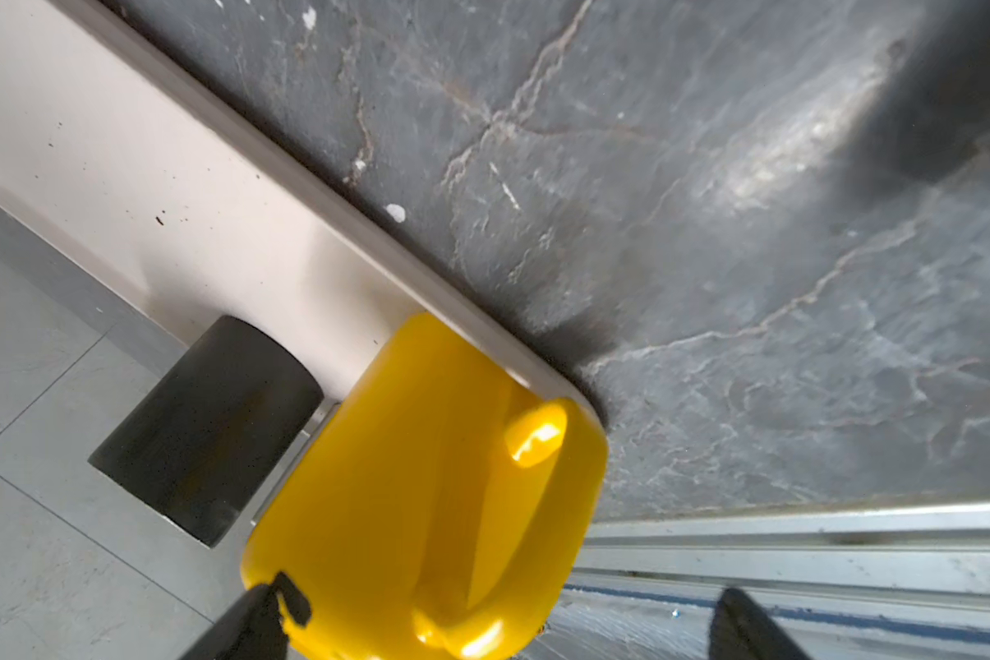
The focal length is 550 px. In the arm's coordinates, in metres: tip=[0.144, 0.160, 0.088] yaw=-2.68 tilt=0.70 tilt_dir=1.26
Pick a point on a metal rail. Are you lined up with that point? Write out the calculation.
Metal rail: at (939, 537)
Where the gripper would land if lowered straight down: (654, 275)
Error right in the image ≈ 0.094 m
Error up in the image ≈ -0.050 m
Image right, in the arm's axes = (cos(yaw), sin(yaw)) = (cos(-2.68), sin(-2.68)) = (-0.895, -0.445)
Image up, in the arm's axes = (-sin(yaw), cos(yaw)) = (0.445, -0.895)
Move = error right · image right + error up · image up = 0.094 · (-0.895, -0.445) + (-0.050) · (0.445, -0.895) = (-0.106, 0.003) m
Target = tip + move = (0.144, 0.160) + (-0.106, 0.003) = (0.038, 0.163) m
Length of the move = √((-0.106)² + 0.003²) = 0.106 m
Lined up (within 0.02 m)? 0.106 ≥ 0.02, so no
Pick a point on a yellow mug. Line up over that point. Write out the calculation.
Yellow mug: at (425, 504)
Where the gripper would land if lowered straight down: (654, 275)
Error right in the image ≈ -0.033 m
Error up in the image ≈ -0.055 m
Image right, in the arm's axes = (cos(yaw), sin(yaw)) = (cos(-2.68), sin(-2.68)) = (-0.895, -0.445)
Image up, in the arm's axes = (-sin(yaw), cos(yaw)) = (0.445, -0.895)
Move = error right · image right + error up · image up = -0.033 · (-0.895, -0.445) + (-0.055) · (0.445, -0.895) = (0.005, 0.064) m
Target = tip + move = (0.144, 0.160) + (0.005, 0.064) = (0.149, 0.224) m
Length of the move = √(0.005² + 0.064²) = 0.064 m
Lined up before moving (within 0.02 m)? 0.064 ≥ 0.02, so no
